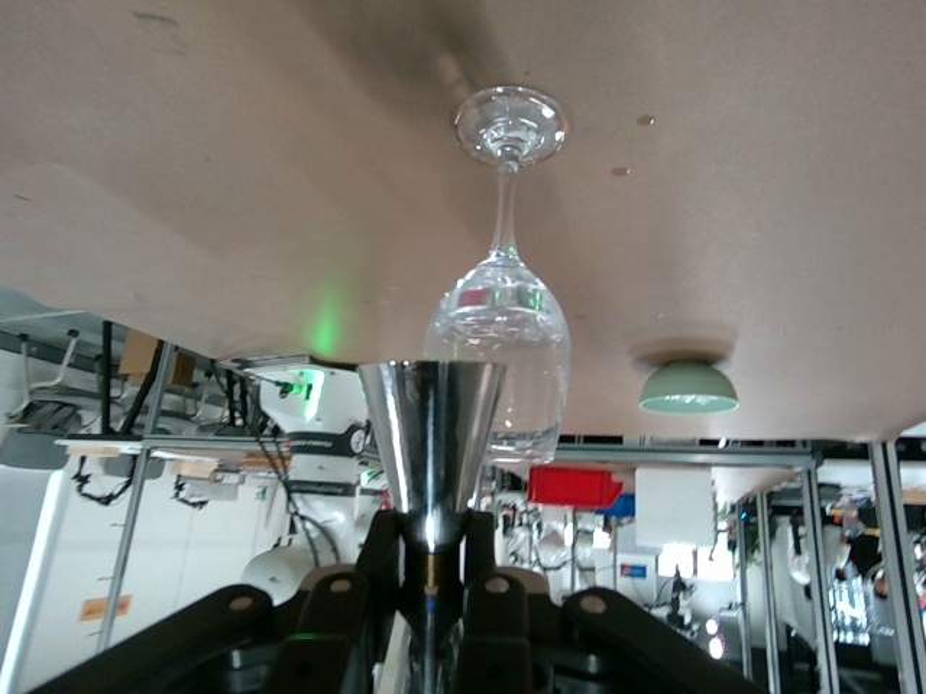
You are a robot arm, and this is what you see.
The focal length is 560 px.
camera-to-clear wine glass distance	0.281 meters.
